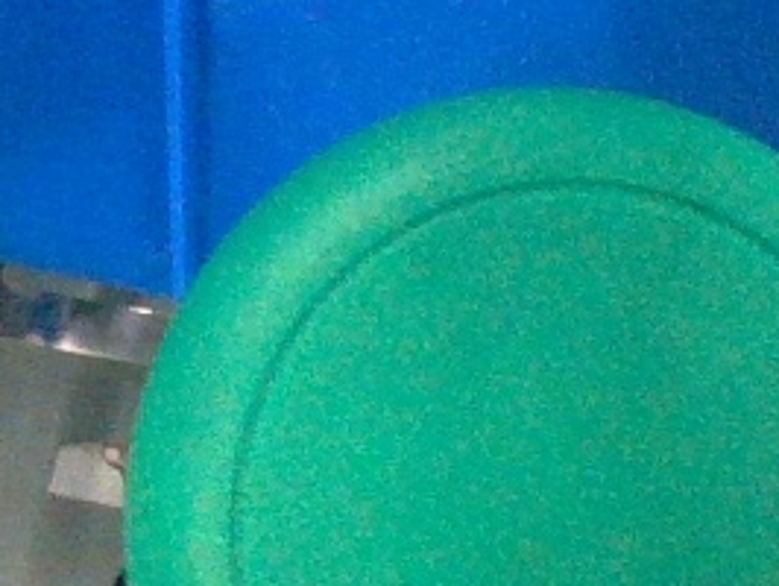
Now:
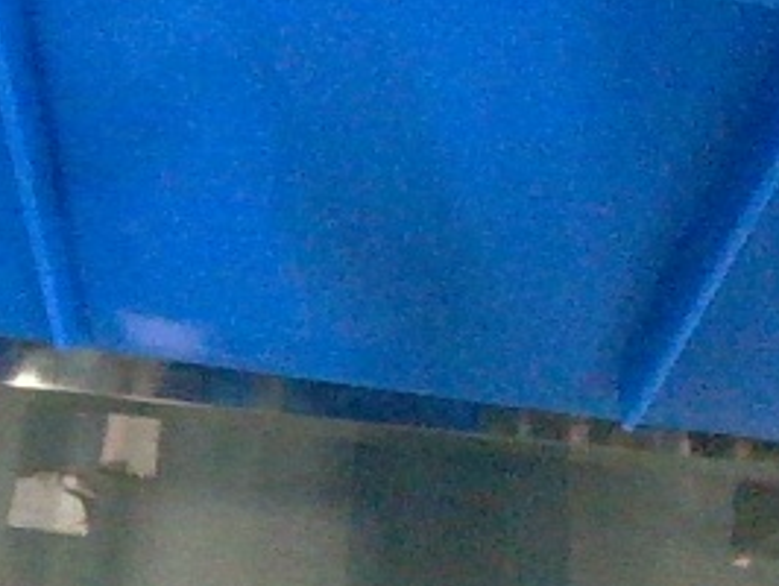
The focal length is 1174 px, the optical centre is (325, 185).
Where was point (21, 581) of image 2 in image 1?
[57, 550]
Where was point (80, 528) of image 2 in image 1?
[117, 500]
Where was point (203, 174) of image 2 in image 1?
[363, 123]
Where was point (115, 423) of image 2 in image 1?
hidden
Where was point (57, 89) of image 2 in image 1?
[226, 21]
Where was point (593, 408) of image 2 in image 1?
hidden
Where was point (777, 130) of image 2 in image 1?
out of view
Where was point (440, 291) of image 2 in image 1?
hidden
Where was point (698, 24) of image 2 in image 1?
out of view
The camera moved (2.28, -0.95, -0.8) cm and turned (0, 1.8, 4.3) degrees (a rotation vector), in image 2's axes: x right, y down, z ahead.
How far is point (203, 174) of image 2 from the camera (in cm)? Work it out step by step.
Same point in image 1: (363, 123)
Lens distortion: small
Without the rotation = (363, 123) rotated by (0, -1.8, -4.3) degrees = (321, 122)
Parallax in x = 321 - 203 = 118 px
Pixels from centre = 321 - 325 = -4 px
Depth = (focal length * move right - pixels from centre * move ahead) / parallax = (1174 * 2.28 - (-4) * (-0.8)) / 118 = (2676.72 - 3.2) / 118 = 2673.52 / 118 = 22.7 cm
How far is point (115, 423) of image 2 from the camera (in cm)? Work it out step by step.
Same point in image 1: hidden, so can't triangulate
Estimated depth ≈ 101.4 cm
